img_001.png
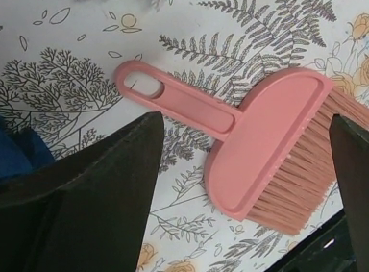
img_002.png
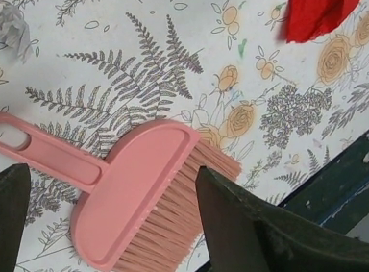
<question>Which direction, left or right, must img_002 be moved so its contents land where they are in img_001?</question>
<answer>Right</answer>
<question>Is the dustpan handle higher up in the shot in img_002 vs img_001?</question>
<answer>No</answer>
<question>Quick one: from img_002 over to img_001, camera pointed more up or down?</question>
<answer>Down</answer>
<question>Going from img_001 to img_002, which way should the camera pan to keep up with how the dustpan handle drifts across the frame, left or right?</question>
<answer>Left</answer>
